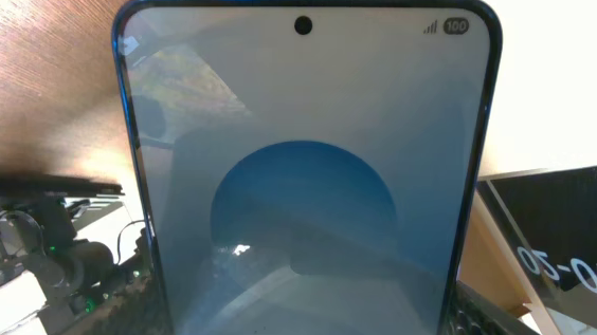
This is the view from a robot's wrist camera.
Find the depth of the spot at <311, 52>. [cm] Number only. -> 6.9
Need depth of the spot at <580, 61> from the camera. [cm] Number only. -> 45.5
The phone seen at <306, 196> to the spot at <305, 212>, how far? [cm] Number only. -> 0.4
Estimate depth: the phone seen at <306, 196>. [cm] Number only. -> 7.8
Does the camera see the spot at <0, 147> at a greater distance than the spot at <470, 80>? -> Yes.
